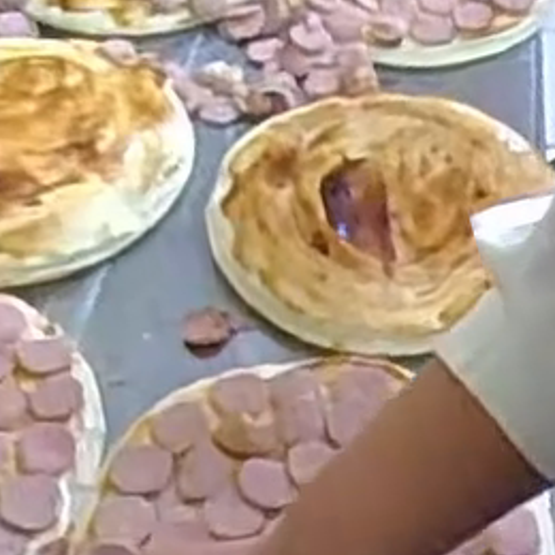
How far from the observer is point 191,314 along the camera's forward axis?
70.3cm

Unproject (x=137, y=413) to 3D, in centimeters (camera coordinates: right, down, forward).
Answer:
(-6.8, 6.5, 65.2)

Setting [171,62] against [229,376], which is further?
[171,62]

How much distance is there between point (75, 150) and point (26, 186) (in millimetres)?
38

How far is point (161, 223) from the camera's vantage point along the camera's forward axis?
74.2cm

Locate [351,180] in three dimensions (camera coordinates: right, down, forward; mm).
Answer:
(43, -56, 751)

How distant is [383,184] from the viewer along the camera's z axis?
0.753m

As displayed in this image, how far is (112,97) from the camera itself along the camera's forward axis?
2.623ft

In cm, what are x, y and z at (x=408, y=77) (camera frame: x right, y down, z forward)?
(8.7, -13.2, 84.9)

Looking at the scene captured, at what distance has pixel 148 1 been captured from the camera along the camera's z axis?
87.9 centimetres

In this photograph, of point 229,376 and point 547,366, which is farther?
point 229,376

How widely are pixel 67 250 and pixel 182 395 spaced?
12.8cm

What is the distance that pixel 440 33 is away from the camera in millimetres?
860

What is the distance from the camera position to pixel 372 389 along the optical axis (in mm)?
645

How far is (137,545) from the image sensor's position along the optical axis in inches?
22.67

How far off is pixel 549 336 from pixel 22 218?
1.284 ft

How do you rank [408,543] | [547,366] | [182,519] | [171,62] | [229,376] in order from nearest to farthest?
[547,366] < [408,543] < [182,519] < [229,376] < [171,62]

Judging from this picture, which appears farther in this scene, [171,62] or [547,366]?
[171,62]

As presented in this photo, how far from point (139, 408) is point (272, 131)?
205 millimetres

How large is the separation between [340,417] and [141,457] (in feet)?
0.314

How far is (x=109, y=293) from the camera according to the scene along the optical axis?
70.5 centimetres

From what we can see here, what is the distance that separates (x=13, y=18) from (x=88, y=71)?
0.090 meters

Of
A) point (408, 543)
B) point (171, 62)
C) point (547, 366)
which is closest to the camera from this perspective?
point (547, 366)
